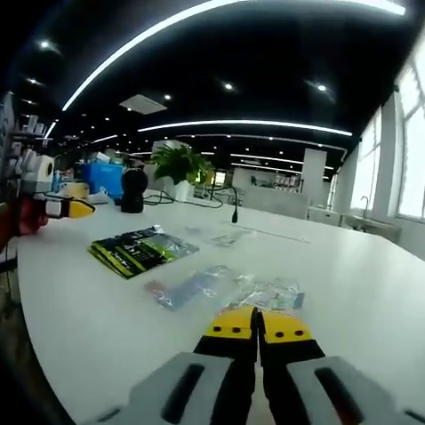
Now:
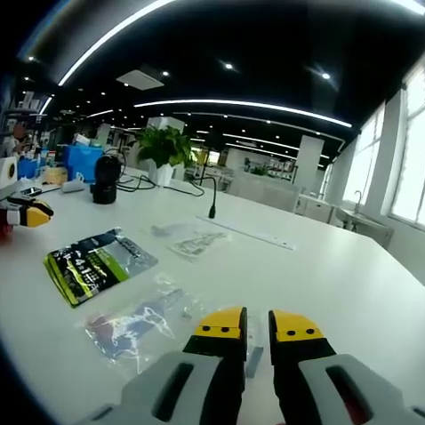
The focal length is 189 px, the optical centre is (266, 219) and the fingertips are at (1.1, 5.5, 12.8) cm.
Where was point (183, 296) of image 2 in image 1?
[226, 271]
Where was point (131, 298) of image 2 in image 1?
[180, 272]
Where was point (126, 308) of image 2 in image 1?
[178, 279]
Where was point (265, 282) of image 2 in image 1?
[292, 262]
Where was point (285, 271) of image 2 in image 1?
[307, 256]
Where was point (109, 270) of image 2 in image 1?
[158, 253]
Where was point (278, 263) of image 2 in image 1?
[300, 251]
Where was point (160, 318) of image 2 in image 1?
[207, 287]
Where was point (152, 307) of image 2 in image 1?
[200, 278]
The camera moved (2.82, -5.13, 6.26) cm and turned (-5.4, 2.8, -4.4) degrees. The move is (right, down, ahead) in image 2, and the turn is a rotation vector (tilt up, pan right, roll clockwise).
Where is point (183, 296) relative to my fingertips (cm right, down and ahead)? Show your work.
In image 1: (226, 271)
Lens distortion: too large to triangulate
Depth ≈ 20.4 cm
Right of the camera ≈ -10.3 cm
Down from the camera ≈ 9.6 cm
From the fingertips = (right, down, depth) - fingertips = (-10.3, 9.6, 20.4) - (1.1, 5.5, 12.8) = (-11.4, 4.1, 7.6) cm
Between the fingers? no
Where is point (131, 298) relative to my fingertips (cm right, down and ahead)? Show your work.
In image 1: (180, 272)
Lens distortion: too large to triangulate
Depth ≈ 16.3 cm
Right of the camera ≈ -15.7 cm
Down from the camera ≈ 9.2 cm
From the fingertips = (right, down, depth) - fingertips = (-15.7, 9.2, 16.3) - (1.1, 5.5, 12.8) = (-16.8, 3.7, 3.5) cm
Between the fingers? no
